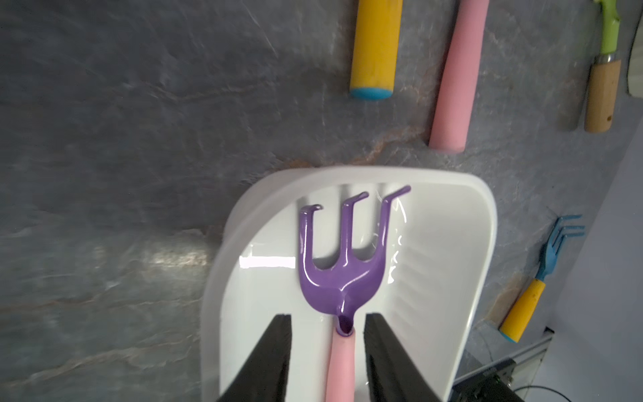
Query: Quick one: depth of the rake at pixel <342, 278>?
Result: 163 mm.
Query: Quick one: depth of the spot at <566, 254>?
Result: 434 mm.
Query: Quick one: depth of the spot at <231, 253>?
Result: 70 mm.
Query: Quick one: depth of the spot at <288, 271>?
Result: 150 mm.
Query: Quick one: depth of the spot at <490, 94>?
Result: 206 mm.
